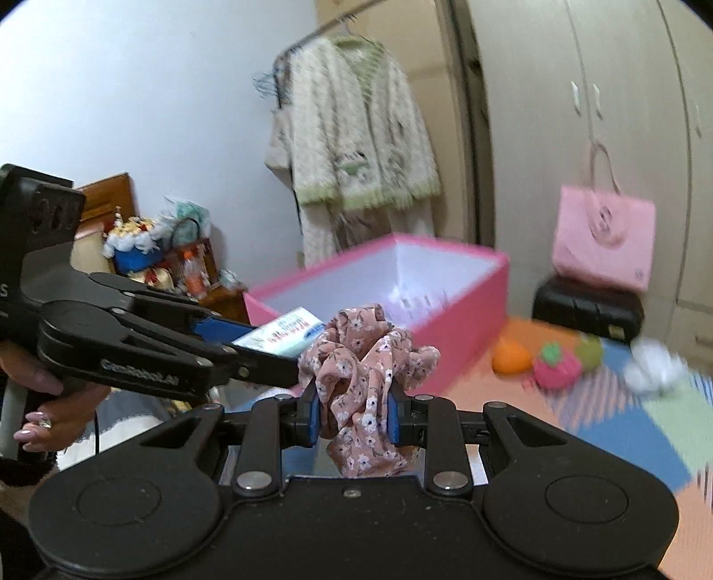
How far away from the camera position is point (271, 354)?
6.42 inches

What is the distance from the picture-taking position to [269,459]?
0.063 metres

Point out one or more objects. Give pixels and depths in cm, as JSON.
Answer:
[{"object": "cardigan", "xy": [357, 134], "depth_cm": 96.3}, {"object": "bunched pink floral cloth", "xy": [363, 370], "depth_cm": 12.1}, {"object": "pink strawberry plush", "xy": [557, 366], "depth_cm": 29.6}, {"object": "tissue pack", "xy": [285, 337], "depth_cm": 19.1}, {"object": "orange plush", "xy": [513, 357], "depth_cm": 33.3}, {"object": "box", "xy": [450, 339], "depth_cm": 31.8}]

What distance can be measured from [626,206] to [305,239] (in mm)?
1027

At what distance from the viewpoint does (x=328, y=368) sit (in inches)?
4.56

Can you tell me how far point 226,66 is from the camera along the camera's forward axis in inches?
44.61

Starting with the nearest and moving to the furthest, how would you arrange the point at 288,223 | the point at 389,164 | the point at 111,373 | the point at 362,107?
1. the point at 111,373
2. the point at 362,107
3. the point at 389,164
4. the point at 288,223

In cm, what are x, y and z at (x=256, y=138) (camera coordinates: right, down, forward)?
(-45.4, -79.8, 134.9)

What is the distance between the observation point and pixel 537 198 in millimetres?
905

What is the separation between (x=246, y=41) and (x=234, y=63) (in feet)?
0.476

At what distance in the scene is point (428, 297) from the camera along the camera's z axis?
47.4 cm

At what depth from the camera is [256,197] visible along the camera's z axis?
1.452m

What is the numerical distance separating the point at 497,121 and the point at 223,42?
4.139 feet

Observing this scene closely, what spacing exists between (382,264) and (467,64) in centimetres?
111.2

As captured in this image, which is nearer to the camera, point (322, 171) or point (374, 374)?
point (374, 374)

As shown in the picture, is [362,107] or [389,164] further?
[389,164]

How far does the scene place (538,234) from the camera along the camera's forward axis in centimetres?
95.1

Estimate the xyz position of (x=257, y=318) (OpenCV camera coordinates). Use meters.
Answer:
(-0.101, 0.010, 0.340)
